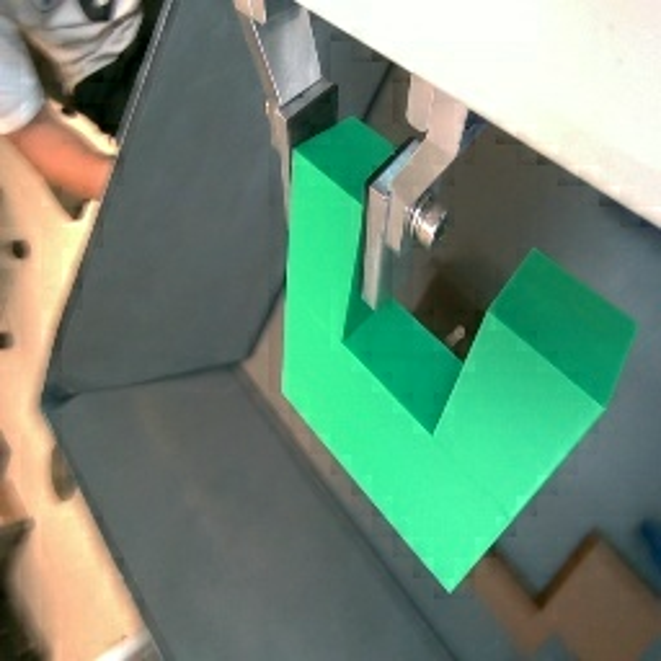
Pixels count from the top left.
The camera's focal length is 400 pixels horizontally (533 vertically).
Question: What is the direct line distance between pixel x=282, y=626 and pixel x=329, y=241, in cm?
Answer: 37.0 cm

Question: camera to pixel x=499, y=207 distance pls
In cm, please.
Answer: 39.2 cm

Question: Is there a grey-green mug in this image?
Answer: nope

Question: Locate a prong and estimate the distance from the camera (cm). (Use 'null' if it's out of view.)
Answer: x=349, y=187, 12.1 cm

